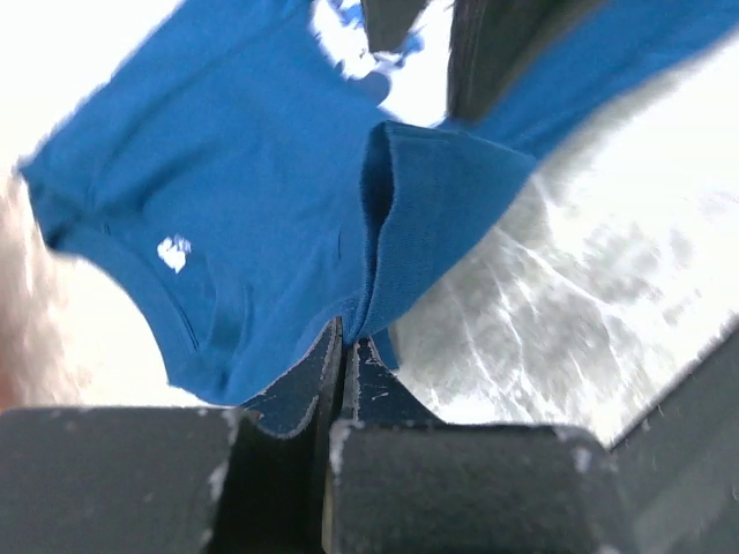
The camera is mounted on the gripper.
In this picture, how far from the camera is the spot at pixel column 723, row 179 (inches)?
Roughly 11.1 inches
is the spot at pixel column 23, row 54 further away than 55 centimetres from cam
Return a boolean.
False
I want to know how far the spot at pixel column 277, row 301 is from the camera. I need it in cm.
Roughly 30.8 centimetres
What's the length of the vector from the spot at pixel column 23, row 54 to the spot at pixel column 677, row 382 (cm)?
Roughly 53.4 centimetres
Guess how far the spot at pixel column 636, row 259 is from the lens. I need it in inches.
Roughly 11.2 inches
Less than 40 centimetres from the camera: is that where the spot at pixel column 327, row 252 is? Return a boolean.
True
